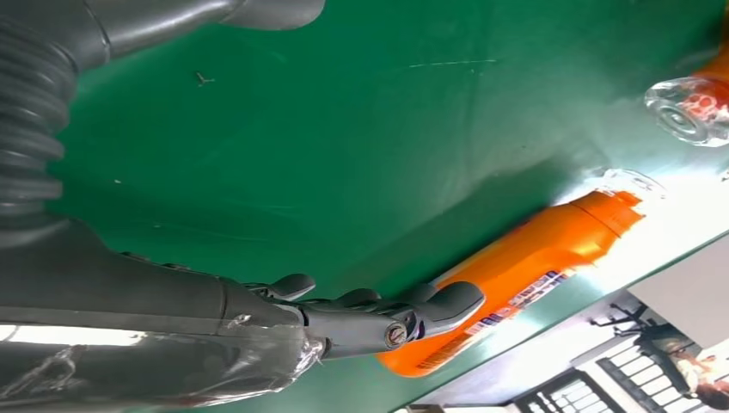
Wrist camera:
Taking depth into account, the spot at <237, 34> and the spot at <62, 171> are 84 millimetres apart.
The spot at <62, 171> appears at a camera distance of 138 millimetres.
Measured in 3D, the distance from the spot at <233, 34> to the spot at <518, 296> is 258 millimetres.
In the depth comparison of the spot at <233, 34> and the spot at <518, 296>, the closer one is the spot at <233, 34>.
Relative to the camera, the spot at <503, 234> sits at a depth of 304 millimetres.
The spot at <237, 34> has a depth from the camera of 132 millimetres.
